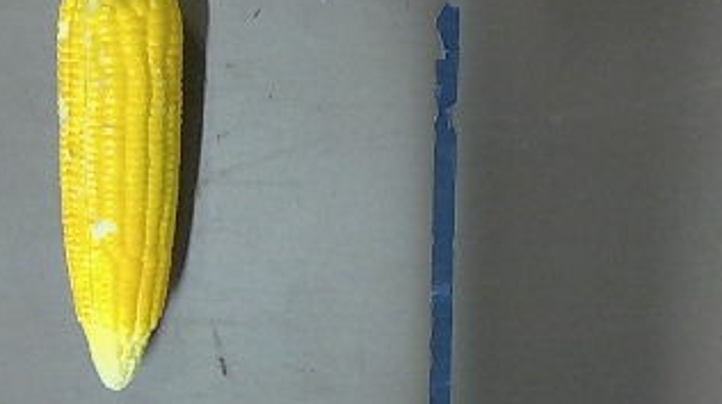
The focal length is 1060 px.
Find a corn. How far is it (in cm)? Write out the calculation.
Position in the image: (117, 19)
Edges: (60, 182), (177, 182)
Apparent size = 177 - 60 = 117 px
True size: about 4.7 cm
Depth = focal length * true size / apparent size = 1060 * 4.7 / 117 = 42.6 cm
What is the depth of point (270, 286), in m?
0.489
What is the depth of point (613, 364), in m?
0.498
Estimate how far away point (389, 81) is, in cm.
46.9
